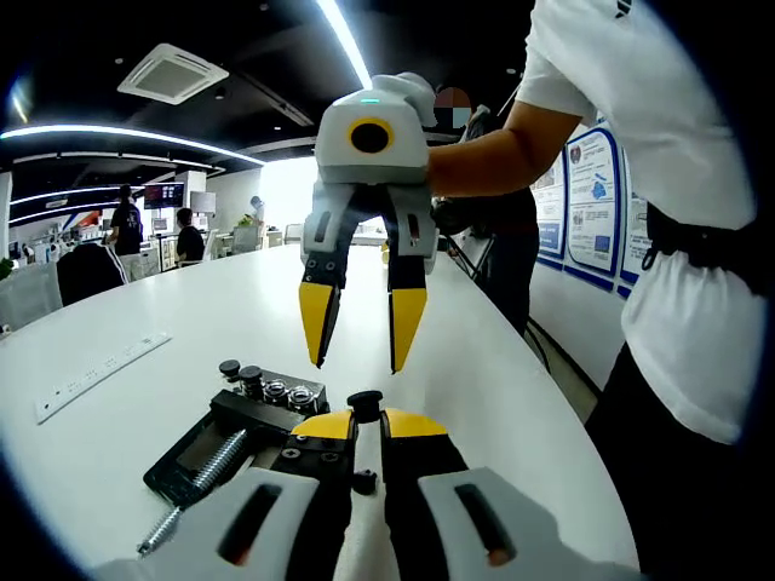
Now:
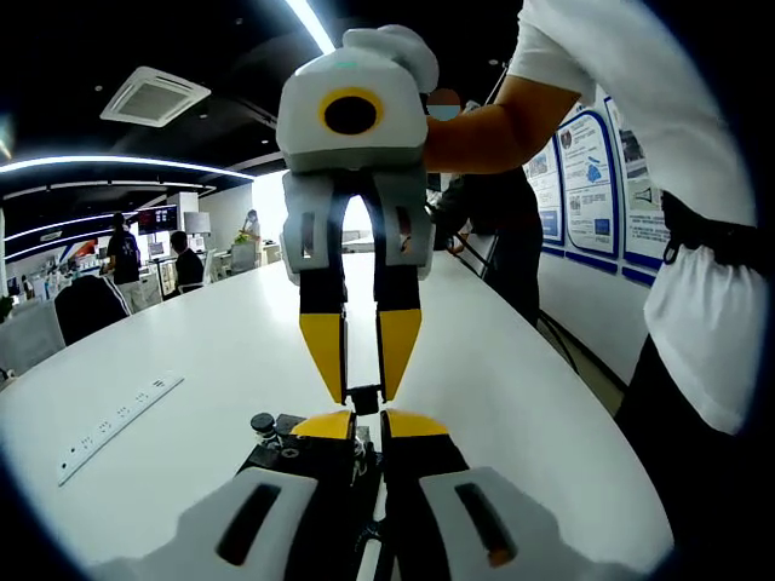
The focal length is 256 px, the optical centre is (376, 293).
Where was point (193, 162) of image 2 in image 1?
[204, 142]
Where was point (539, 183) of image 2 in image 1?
[544, 195]
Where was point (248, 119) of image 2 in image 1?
[264, 104]
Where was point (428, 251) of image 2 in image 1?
moved
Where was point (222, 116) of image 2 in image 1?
[237, 99]
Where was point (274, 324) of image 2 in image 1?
[267, 302]
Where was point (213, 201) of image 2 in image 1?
[221, 182]
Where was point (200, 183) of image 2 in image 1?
[210, 163]
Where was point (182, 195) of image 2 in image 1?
[190, 174]
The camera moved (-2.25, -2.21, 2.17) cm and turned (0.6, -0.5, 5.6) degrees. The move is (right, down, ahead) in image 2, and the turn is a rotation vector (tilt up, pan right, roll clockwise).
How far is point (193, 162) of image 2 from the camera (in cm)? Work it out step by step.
Match in image 1: (204, 142)
Lens distortion: too large to triangulate
Depth by eye ≈ 354.0 cm
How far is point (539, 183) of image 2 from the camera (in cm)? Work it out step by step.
Match in image 1: (544, 195)
Lens distortion: too large to triangulate
Depth by eye ≈ 213.8 cm
